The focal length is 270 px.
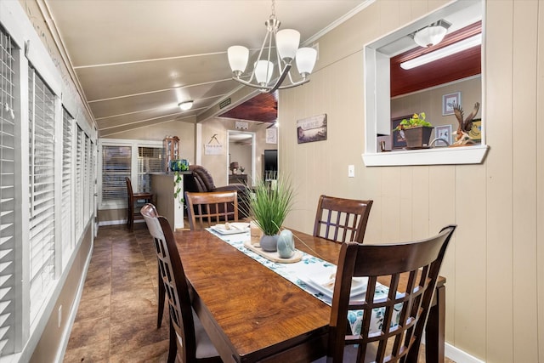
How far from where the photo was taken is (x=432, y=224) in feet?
6.26

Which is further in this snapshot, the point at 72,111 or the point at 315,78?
the point at 315,78

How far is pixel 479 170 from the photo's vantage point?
1.65 metres

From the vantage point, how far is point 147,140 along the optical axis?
6.33 meters

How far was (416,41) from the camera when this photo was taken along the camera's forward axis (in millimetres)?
2193

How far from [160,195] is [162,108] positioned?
5.28 feet

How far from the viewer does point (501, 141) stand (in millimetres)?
1550

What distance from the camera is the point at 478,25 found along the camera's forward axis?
2.46 meters

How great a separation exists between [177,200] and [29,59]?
2982 millimetres

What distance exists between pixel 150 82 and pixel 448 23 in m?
2.84

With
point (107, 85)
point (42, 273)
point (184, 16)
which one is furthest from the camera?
point (107, 85)

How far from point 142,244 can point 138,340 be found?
2.72 meters

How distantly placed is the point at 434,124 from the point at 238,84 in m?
3.38

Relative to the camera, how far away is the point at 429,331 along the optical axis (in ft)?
3.71

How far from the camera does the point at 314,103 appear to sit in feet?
9.49

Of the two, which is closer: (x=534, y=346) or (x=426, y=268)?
(x=426, y=268)

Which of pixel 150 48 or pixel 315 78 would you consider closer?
pixel 150 48

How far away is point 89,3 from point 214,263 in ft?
5.09

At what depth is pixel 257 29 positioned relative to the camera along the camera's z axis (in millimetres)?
2428

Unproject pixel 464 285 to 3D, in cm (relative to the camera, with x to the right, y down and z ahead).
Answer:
(122, 66, 173)

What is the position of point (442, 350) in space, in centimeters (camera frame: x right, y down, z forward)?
(69, 69, 111)

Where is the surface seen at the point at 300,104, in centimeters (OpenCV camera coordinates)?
(32, -86, 309)

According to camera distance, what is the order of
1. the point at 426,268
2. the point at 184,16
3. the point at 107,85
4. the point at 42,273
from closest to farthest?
the point at 426,268 < the point at 42,273 < the point at 184,16 < the point at 107,85
